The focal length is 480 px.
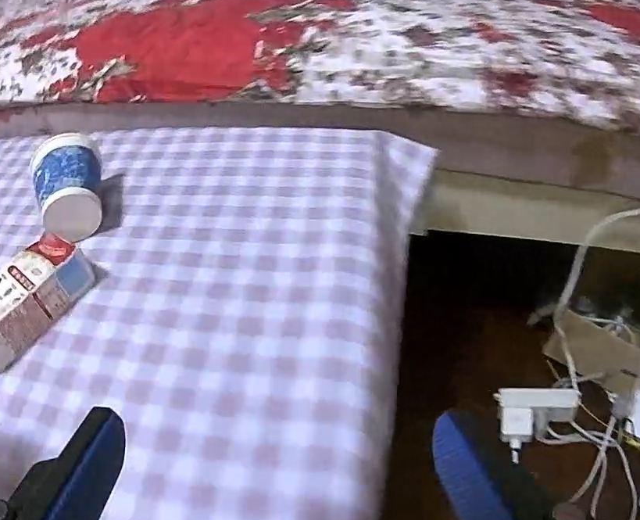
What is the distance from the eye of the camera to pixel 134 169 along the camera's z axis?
17.66 inches

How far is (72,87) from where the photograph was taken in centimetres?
51.0

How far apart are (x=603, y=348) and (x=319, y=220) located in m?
0.591

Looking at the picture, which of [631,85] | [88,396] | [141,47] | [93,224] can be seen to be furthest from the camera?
[141,47]

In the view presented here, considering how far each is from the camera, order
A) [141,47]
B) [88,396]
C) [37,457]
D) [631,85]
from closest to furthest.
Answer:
1. [37,457]
2. [88,396]
3. [631,85]
4. [141,47]

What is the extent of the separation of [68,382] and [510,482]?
0.282 meters

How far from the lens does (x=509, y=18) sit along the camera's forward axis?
1.846 feet

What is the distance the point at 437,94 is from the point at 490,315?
0.504 metres

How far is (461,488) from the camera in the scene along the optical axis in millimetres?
94

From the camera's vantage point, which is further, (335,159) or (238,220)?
(335,159)

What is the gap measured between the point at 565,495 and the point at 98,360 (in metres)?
0.678

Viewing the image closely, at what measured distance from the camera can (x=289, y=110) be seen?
50.0cm

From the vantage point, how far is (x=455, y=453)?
10.0 cm

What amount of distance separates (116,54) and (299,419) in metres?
0.490

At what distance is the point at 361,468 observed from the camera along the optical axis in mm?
238

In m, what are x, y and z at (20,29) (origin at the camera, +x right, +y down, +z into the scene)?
(-0.502, -0.409, 0.639)

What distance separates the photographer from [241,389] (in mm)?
271

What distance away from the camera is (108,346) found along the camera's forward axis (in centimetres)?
29.5

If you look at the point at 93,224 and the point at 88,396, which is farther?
the point at 93,224

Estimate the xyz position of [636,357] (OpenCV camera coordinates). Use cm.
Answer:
(52.7, 15.1, 65.6)

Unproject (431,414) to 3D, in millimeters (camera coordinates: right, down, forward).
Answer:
(178, 238, 712)

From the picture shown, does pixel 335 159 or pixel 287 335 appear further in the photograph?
pixel 335 159

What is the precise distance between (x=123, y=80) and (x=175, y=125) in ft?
0.285
